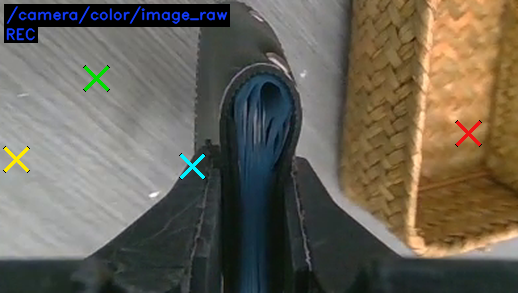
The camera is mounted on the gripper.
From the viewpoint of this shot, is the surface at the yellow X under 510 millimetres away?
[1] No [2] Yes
2
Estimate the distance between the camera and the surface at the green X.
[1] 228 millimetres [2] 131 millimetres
1
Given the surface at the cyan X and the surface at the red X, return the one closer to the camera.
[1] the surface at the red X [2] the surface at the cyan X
2
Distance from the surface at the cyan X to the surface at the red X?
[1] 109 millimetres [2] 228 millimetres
2
